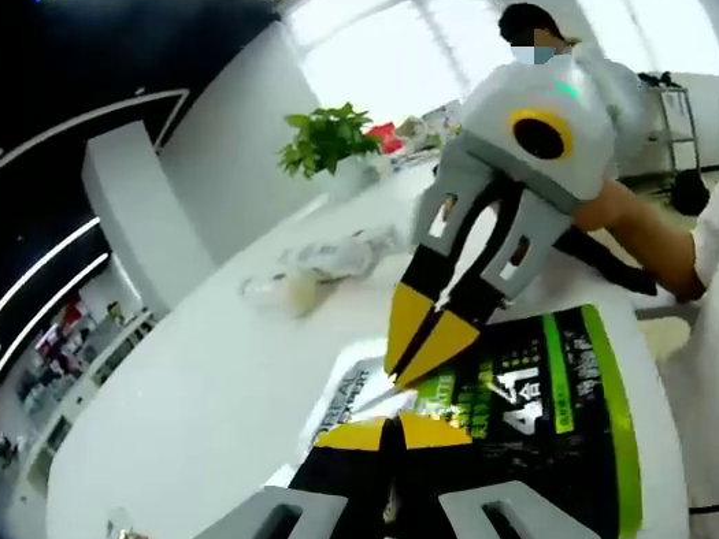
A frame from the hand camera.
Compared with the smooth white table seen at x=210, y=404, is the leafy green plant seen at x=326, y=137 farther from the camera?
Yes
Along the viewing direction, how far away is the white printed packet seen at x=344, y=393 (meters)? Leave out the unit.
0.159
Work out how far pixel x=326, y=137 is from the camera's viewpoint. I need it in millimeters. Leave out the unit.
912
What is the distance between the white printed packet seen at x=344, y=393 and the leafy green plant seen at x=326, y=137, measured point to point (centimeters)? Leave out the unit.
92.1
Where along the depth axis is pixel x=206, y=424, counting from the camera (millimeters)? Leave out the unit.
197
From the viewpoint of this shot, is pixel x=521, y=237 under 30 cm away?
Yes
